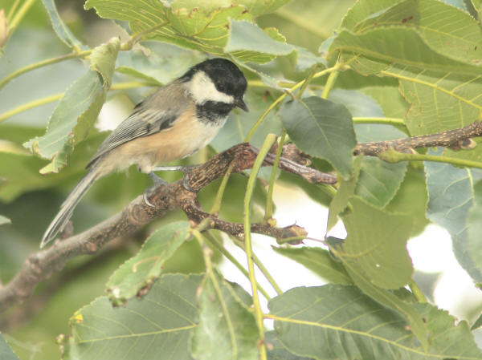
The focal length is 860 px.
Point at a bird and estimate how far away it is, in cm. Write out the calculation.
Position in the image: (164, 128)
Endpoints: (40, 244), (239, 70)
Apparent span = sqrt((239 - 40)**2 + (244 - 70)**2) = 264 px
Real span ~ 13.5 cm
Depth = focal length * real span / apparent span = 860 * 13.5 / 264 = 44.0 cm
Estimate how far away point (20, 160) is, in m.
0.41
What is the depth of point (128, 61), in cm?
38.3
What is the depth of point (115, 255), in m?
0.47
